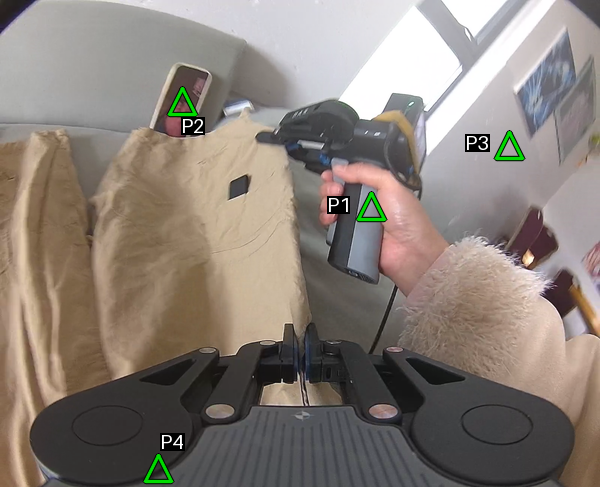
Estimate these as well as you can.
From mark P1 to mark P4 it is 223 mm.
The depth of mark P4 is 37 mm.
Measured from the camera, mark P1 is 225 mm away.
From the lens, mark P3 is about 1089 mm away.
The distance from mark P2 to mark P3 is 1519 mm.
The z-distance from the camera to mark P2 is 417 mm.
